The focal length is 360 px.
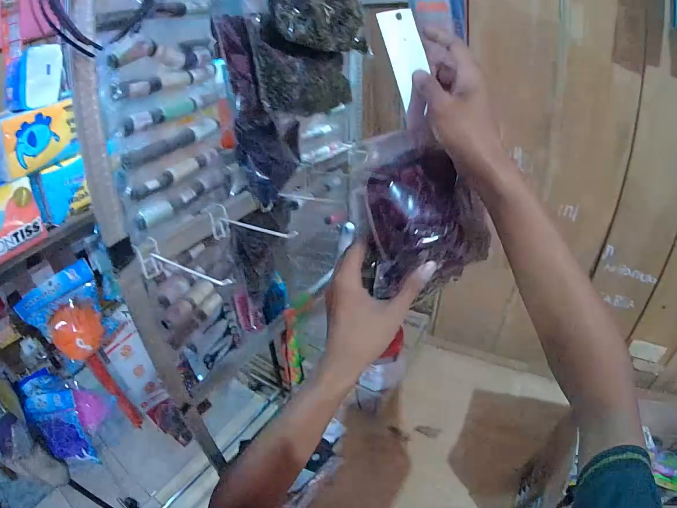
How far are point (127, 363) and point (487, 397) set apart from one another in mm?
925

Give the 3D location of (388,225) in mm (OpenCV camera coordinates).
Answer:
(45, -25, 312)

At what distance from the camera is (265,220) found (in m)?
0.563

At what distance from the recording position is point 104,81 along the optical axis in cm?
27.0

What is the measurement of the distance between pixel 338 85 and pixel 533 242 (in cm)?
31.8

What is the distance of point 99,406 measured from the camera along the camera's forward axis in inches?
24.41

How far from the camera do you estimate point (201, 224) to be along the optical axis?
0.478 m

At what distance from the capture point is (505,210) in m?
0.266

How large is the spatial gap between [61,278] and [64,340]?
0.387 ft

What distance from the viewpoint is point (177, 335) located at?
492 millimetres

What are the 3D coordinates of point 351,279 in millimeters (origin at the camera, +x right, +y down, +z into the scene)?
(12, 24, 336)

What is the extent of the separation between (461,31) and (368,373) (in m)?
0.645

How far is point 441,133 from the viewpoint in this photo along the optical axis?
0.892 ft

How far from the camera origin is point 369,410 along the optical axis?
766 millimetres

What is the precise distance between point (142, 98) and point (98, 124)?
0.207ft

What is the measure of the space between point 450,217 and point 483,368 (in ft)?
2.744

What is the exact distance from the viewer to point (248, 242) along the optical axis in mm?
563

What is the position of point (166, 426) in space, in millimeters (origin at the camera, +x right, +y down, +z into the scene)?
(-529, 545, 919)
